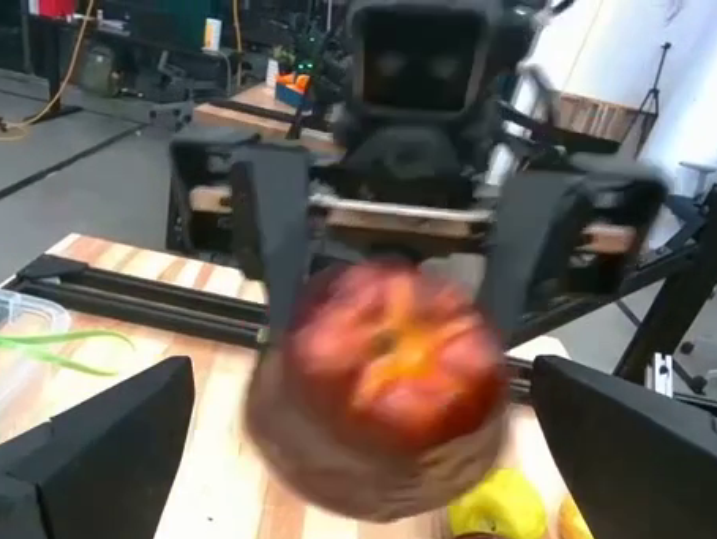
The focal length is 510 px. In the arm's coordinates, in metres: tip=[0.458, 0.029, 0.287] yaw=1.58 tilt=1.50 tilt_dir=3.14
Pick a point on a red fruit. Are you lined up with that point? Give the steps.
Red fruit: pixel (378, 392)
Where the gripper would land if lowered vertically: (371, 378)
Offset right in the picture ≈ 0.002 m
Offset up in the picture ≈ -0.003 m
Picture right, in the arm's axes = (cos(yaw), sin(yaw)) = (cos(1.58), sin(1.58)) = (-0.009, 1.000)
Picture up, in the arm's axes = (-sin(yaw), cos(yaw)) = (-1.000, -0.009)
Move = offset right × picture right + offset up × picture up = 0.002 × (-0.009, 1.000) + (-0.003) × (-1.000, -0.009) = (0.003, 0.002) m
New position = tip + move = (0.458, 0.029) + (0.003, 0.002) = (0.461, 0.031) m
Distance to move = √(0.003² + 0.002²) = 0.004 m
Lined up (within 0.02 m)? 0.004 < 0.02, so yes
